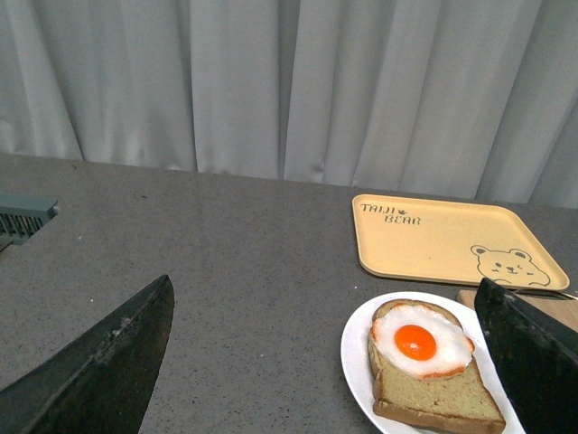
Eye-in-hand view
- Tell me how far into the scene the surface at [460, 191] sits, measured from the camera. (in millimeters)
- ~733 mm.
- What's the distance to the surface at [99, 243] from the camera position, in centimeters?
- ~55.2 cm.
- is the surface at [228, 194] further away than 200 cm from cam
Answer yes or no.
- No.
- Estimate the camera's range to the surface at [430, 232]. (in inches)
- ~24.6 in.
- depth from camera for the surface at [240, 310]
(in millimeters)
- ~451 mm.
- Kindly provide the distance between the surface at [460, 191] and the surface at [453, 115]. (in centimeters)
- ~16.4 cm.
